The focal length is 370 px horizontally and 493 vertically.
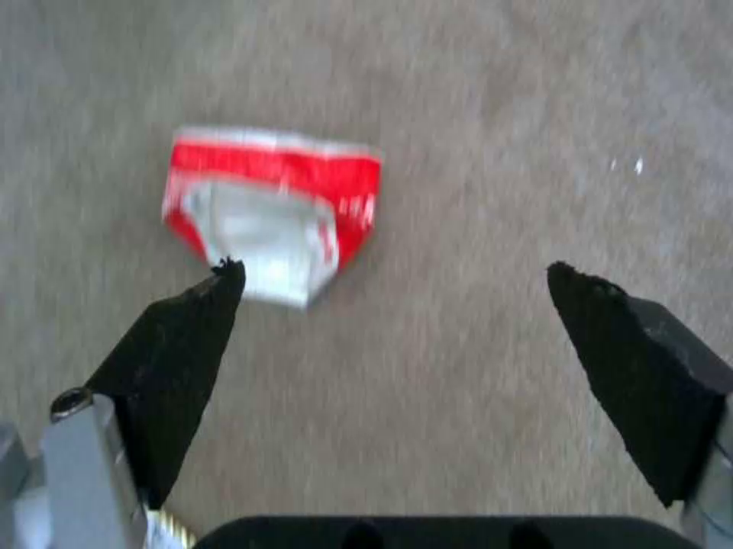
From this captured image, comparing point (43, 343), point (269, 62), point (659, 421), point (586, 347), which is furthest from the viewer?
point (269, 62)

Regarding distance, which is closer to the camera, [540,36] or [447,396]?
[447,396]

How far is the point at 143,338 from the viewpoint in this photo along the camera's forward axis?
85 mm

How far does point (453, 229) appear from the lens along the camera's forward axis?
0.32 meters

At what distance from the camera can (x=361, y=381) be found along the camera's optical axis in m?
0.28

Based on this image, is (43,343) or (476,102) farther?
(476,102)

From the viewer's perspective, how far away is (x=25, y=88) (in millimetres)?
304

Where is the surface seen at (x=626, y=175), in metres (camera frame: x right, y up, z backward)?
(0.243, 0.070, -0.347)

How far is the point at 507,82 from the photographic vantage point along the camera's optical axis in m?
0.36

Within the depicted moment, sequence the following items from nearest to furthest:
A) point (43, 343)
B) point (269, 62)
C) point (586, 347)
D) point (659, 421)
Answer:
point (659, 421), point (586, 347), point (43, 343), point (269, 62)

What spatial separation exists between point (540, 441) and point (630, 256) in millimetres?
154

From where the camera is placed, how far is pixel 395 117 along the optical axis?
0.34m

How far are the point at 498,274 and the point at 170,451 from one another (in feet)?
0.90

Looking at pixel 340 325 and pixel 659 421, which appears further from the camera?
pixel 340 325

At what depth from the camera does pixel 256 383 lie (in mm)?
269

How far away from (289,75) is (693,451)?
1.101ft

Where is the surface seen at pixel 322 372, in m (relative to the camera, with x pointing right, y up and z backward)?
(-0.033, -0.055, -0.277)

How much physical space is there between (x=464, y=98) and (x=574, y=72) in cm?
12.4

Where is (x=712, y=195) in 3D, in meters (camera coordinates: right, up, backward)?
(0.326, 0.056, -0.349)

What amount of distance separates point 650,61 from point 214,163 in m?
0.44

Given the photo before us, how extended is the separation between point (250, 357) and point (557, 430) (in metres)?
0.23

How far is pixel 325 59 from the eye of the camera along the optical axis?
345mm

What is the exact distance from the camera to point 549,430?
0.920 feet
